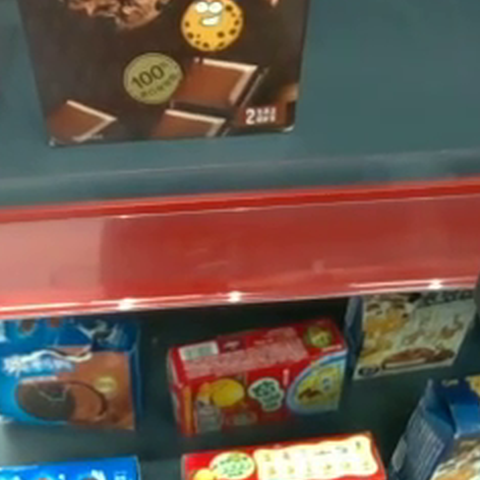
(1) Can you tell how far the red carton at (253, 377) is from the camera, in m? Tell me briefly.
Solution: From the lens, the red carton at (253, 377) is about 0.523 m away.
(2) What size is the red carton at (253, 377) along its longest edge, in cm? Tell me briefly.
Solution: In real life, the red carton at (253, 377) is about 14.1 cm long.
